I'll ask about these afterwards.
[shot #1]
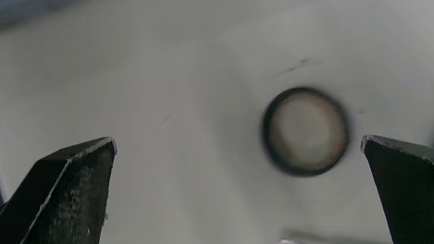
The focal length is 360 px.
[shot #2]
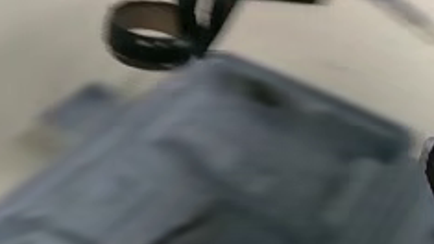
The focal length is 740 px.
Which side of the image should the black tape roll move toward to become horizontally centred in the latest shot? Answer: right
